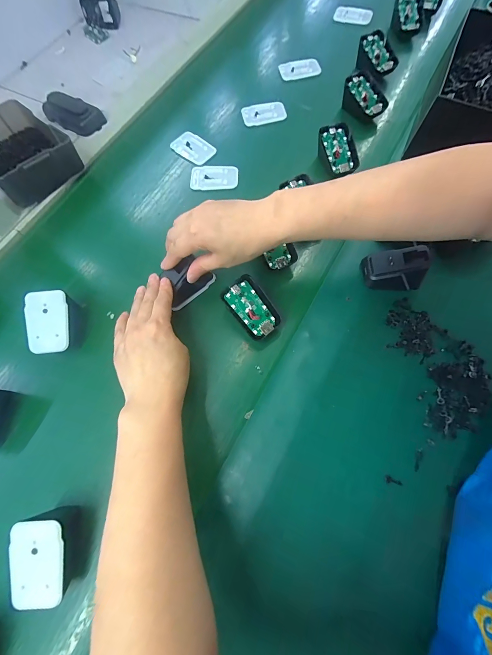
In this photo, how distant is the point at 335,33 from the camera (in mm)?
550

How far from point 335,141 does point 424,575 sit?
49.4cm

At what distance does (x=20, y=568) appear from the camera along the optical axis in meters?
0.237

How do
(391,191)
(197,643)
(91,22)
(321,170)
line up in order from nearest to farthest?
(197,643) < (391,191) < (321,170) < (91,22)

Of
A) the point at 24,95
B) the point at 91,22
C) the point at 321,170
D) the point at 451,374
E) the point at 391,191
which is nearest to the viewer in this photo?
the point at 391,191

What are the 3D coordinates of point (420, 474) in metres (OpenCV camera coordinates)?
(0.167, 0.142, 0.273)

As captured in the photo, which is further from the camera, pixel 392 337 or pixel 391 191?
pixel 392 337

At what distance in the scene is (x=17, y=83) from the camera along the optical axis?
1.688 ft

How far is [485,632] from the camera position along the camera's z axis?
15.9cm

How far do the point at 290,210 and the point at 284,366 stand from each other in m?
0.159

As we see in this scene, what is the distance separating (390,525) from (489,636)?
102 millimetres

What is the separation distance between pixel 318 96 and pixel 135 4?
1.457ft

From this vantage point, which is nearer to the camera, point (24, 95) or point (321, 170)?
point (321, 170)

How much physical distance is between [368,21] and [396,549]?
32.79 inches

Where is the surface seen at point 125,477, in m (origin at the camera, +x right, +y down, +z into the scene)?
(-0.087, 0.109, 0.206)

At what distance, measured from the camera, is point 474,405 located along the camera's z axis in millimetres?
290

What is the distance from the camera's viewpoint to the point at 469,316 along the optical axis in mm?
338

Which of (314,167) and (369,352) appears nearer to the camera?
(369,352)

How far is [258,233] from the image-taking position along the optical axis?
25.9 centimetres

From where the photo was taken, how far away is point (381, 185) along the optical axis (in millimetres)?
232

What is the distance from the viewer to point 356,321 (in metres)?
0.326

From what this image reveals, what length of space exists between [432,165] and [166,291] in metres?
0.270

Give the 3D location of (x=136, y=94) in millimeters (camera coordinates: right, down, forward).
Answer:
(-191, -405, 493)
